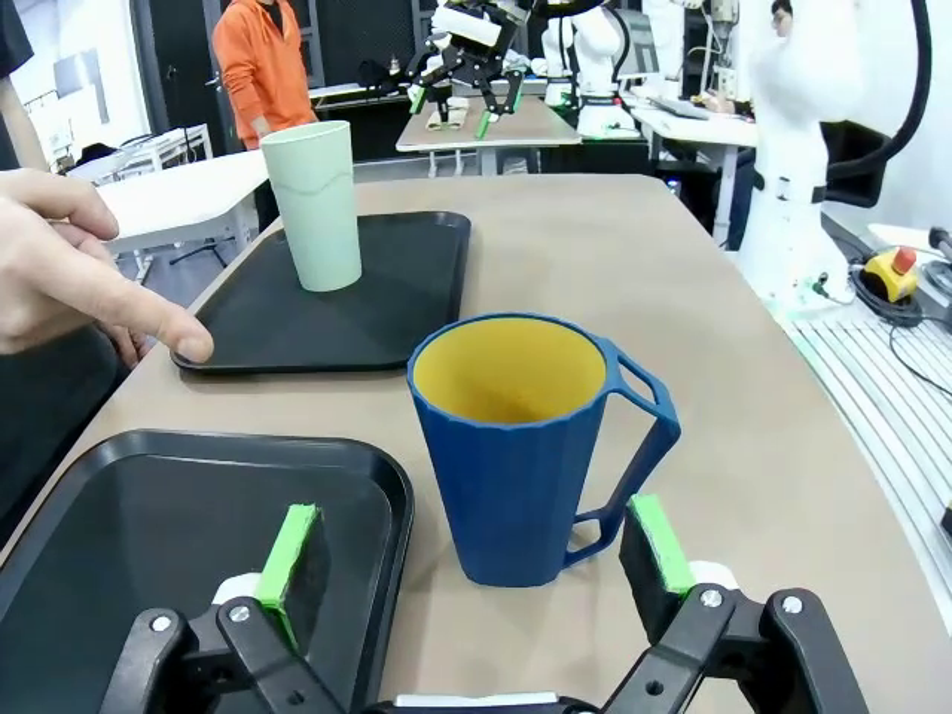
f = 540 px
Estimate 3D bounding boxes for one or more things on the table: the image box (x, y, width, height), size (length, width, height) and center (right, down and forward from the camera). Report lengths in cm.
1. blue mug: [408, 314, 272, 274], [21.2, 9.6, 11.7], [6.9, 2.5, 26.8] cm

